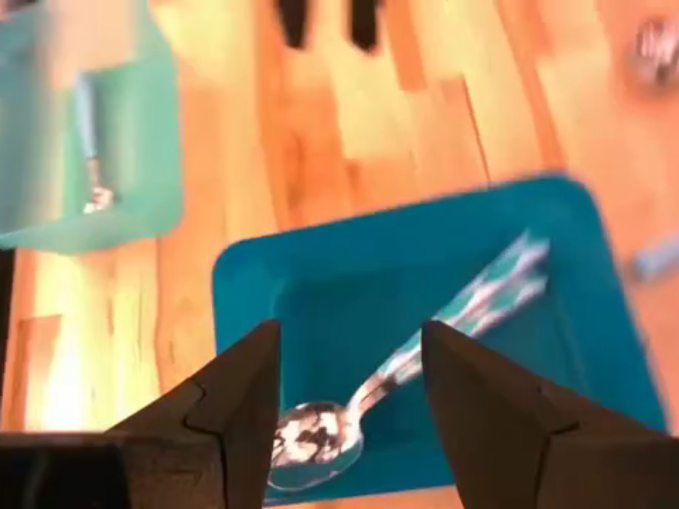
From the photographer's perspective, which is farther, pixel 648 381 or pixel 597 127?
pixel 597 127

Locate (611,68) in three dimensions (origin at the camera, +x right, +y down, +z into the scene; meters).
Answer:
(0.168, -0.115, 0.292)

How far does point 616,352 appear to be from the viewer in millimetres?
207

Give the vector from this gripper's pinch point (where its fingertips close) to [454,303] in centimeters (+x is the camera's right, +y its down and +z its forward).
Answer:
(5.7, 0.6, 13.5)

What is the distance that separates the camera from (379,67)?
1.071 feet

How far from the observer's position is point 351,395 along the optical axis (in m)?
0.268

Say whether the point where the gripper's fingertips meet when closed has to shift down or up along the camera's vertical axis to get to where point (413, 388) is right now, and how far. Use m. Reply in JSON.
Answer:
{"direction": "down", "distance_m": 0.056}

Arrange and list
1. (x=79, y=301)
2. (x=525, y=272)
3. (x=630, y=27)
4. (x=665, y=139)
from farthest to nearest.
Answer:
(x=79, y=301)
(x=630, y=27)
(x=665, y=139)
(x=525, y=272)

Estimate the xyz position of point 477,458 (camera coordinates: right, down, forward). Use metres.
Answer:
(0.023, 0.035, 0.079)

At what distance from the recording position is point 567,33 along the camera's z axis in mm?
305

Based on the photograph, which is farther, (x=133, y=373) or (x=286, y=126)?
(x=286, y=126)

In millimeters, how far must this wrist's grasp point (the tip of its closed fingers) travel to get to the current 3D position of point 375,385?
128

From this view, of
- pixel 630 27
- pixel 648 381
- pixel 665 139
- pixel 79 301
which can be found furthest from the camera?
pixel 79 301

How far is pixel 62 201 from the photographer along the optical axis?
1.142ft

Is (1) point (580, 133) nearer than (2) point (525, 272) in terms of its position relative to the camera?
No

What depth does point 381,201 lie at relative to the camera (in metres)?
0.298

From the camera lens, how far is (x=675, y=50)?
0.274m

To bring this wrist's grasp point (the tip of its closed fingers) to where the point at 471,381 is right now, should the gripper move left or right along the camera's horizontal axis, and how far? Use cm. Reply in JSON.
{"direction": "right", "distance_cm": 2.0}

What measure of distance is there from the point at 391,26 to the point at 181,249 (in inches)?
8.66

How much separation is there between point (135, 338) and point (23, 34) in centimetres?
25.5

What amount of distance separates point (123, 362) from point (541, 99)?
1.060 feet

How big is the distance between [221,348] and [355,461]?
0.087 m

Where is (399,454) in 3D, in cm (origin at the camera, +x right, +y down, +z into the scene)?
(3.1, 10.4, 23.9)

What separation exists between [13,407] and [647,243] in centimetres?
42.1

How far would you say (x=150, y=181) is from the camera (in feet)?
1.111

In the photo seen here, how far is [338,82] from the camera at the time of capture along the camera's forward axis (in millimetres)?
330

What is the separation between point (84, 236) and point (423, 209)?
225mm
